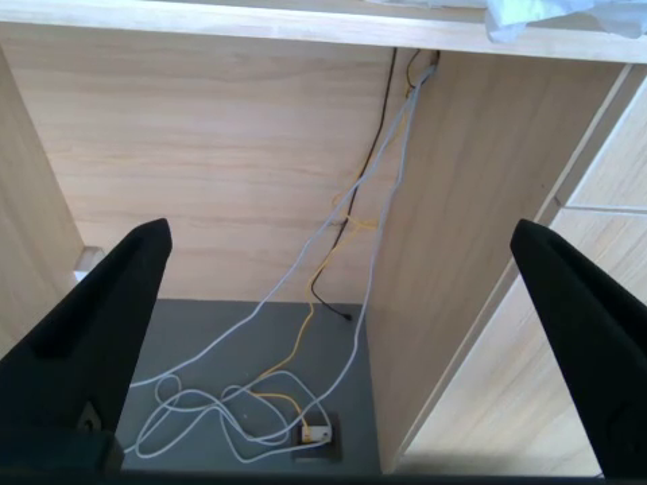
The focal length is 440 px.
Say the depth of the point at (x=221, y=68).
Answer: 77.4cm.
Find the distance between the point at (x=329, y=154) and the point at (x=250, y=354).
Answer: 53.1cm.
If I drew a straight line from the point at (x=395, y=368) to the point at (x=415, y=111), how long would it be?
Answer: 48.4cm.
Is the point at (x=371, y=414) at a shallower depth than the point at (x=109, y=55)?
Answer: No.
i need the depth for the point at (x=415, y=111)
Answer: 80.8cm.
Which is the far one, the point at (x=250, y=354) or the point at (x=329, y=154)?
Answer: The point at (x=250, y=354).
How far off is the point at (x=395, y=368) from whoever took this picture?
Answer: 89.0cm.
